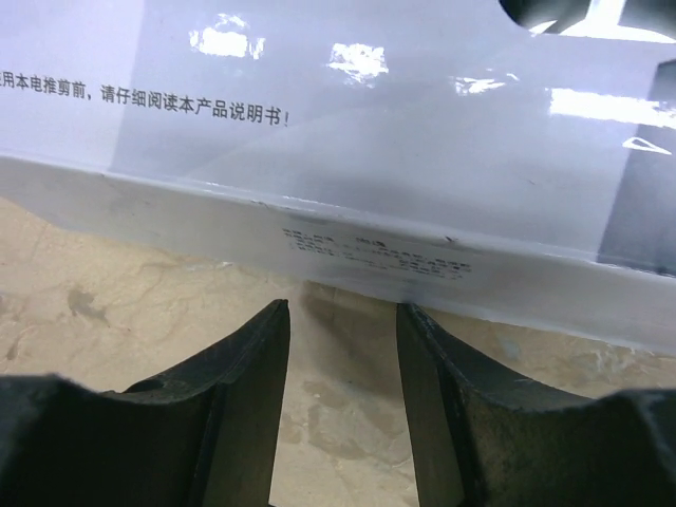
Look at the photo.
the depth at the surface at (40,339)?
(A) 393 millimeters (B) 1461 millimeters (C) 757 millimeters (D) 204 millimeters
Answer: (D) 204 millimeters
Tell me: the surface at (584,227) or the surface at (319,452), which is nearer the camera?
(A) the surface at (319,452) (B) the surface at (584,227)
Answer: (B) the surface at (584,227)
Does the camera see the surface at (546,287) from a shorter distance than the surface at (58,348)?
(A) Yes (B) No
Answer: (A) Yes
Depth reading at the surface at (246,127)?
(A) 86 millimeters (B) 254 millimeters (C) 148 millimeters
Answer: (A) 86 millimeters
